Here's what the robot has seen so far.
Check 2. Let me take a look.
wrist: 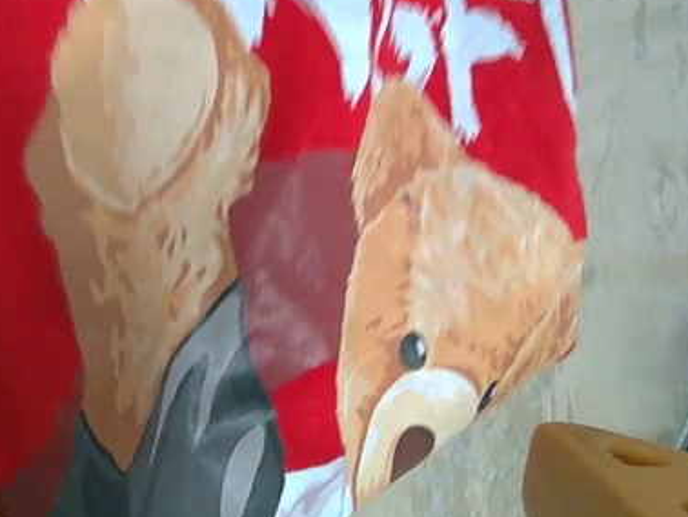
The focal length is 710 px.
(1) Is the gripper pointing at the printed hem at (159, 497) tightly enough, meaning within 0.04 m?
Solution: yes
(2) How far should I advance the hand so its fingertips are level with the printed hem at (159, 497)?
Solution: Still 0.008 m.
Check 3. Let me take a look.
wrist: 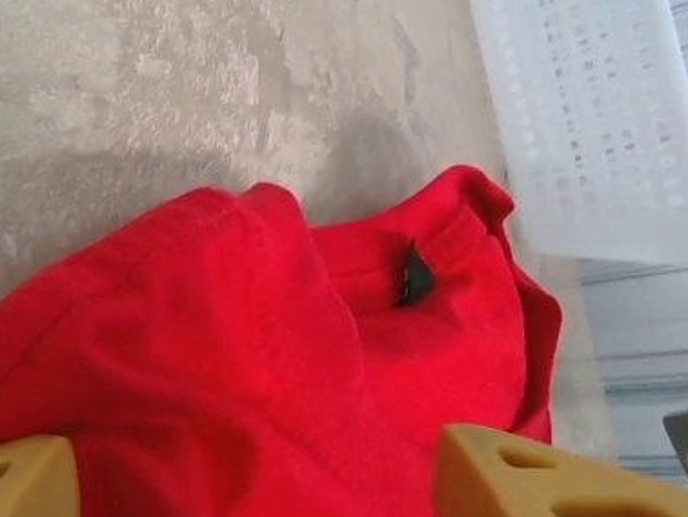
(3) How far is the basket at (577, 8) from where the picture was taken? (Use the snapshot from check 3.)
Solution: That's 0.396 m.
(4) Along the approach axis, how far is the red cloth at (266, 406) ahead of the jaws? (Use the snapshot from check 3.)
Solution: Close to 0.030 m.
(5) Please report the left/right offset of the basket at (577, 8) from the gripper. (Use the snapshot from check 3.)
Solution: 0.185 m right.
